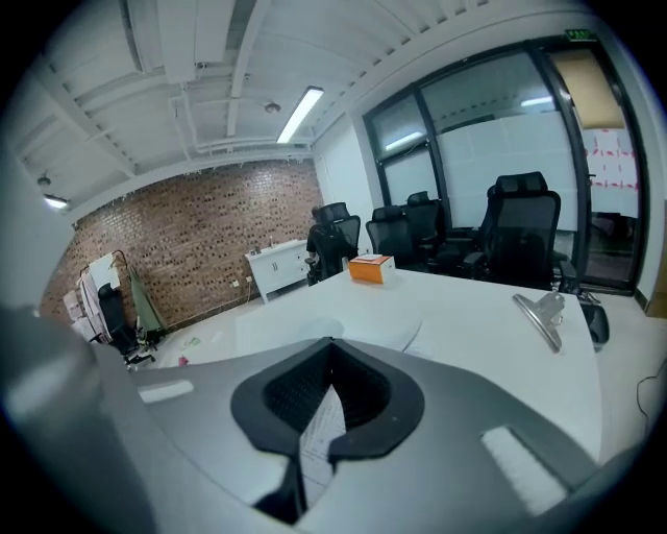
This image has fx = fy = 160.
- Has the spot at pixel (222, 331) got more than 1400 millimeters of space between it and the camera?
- Yes.
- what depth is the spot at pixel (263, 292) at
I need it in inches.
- 92.0 inches.
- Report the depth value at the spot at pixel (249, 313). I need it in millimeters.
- 502 millimeters.
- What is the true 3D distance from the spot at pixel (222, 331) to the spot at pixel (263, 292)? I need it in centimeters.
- 83.1 centimeters.
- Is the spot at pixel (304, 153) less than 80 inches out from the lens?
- No.
